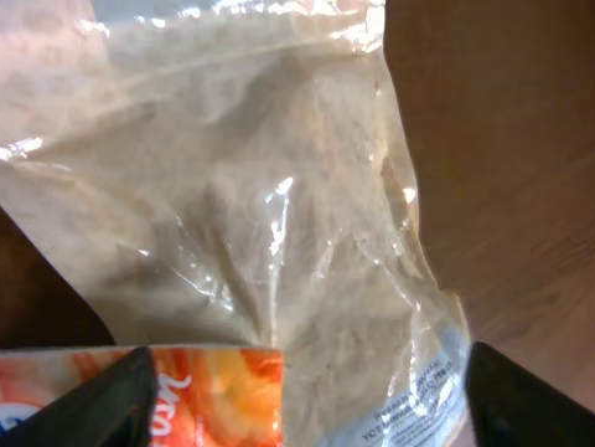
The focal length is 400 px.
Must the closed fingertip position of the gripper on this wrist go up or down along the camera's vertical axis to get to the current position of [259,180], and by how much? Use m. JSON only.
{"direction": "up", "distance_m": 0.046}

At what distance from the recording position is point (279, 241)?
124 mm

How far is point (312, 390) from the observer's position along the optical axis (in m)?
0.132

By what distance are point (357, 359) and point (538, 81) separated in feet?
0.946

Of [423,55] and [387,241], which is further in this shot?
[423,55]

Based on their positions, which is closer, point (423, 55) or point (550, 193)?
point (423, 55)

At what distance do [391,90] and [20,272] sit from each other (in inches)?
6.00

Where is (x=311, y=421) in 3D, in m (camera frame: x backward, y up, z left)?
(-0.130, -0.064, -0.005)

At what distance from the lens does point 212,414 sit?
3.95 inches

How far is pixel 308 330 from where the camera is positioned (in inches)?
5.29

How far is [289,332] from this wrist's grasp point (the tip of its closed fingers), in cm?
3.8

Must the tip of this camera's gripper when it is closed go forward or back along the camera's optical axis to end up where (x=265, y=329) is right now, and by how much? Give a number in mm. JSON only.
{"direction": "forward", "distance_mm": 33}

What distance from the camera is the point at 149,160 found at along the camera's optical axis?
110 mm

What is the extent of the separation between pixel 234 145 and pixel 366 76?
0.249 feet

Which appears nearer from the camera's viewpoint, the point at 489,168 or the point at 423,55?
the point at 423,55

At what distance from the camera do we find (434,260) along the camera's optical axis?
0.690 ft

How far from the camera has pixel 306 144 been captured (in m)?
0.132

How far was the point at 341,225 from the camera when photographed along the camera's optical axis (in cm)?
13.8

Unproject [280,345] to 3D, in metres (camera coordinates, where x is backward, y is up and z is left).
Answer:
(-0.131, -0.040, 0.005)

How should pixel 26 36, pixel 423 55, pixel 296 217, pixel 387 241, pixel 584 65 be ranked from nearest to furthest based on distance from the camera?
pixel 26 36 < pixel 296 217 < pixel 387 241 < pixel 423 55 < pixel 584 65

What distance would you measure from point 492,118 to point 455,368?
18.0cm

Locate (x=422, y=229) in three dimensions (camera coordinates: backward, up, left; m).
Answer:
(-0.208, -0.003, -0.065)

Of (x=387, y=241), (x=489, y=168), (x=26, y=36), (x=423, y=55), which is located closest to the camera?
(x=26, y=36)

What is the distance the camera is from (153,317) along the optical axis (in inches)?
4.41

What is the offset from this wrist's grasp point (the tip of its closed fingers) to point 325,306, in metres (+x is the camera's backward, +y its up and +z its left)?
(-0.040, 0.006, -0.007)

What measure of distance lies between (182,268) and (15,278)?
0.150ft

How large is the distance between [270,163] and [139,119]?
0.038 m
